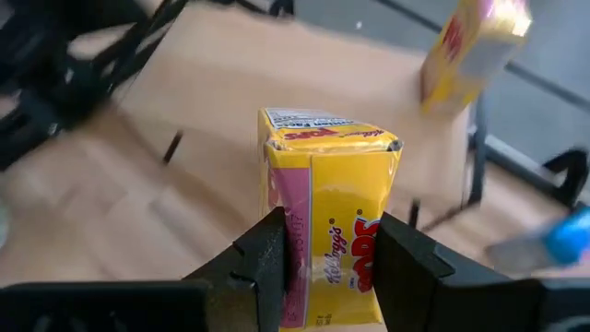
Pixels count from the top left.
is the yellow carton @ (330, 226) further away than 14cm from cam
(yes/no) No.
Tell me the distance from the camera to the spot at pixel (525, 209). Approximately 45.6cm.
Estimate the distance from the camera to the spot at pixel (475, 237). Approximately 43.9cm.
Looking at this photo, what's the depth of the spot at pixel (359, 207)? Approximately 8.8cm.
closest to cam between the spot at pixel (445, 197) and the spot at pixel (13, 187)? The spot at pixel (445, 197).
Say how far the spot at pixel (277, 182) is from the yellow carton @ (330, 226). Approximately 2.1cm.
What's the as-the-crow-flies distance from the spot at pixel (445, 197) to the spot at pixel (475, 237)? Approximately 18.6cm.
